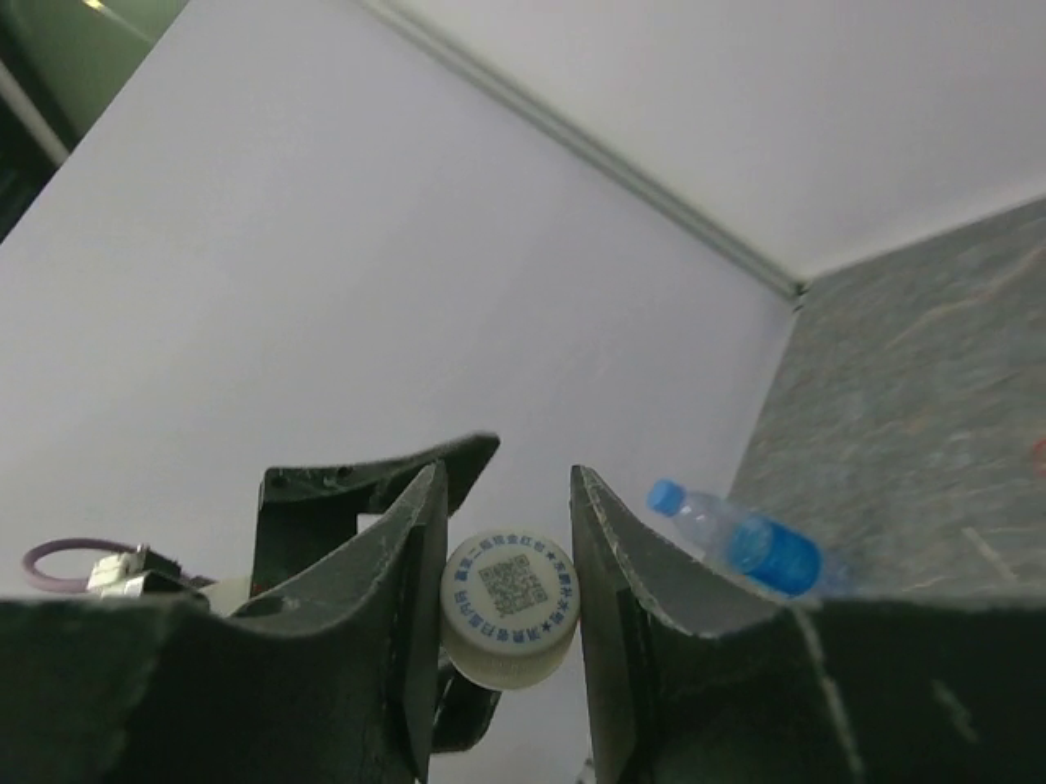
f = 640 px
If the white bottle cap seen at (510, 600) stays put and the blue-labelled bottle seen at (739, 539) is nudged so they touch, which way is the blue-labelled bottle seen at (739, 539) nudged, right or left, as the camera sees it?
left
Would the blue-labelled bottle seen at (739, 539) have to move rightward in the picture to reach its centre?
no
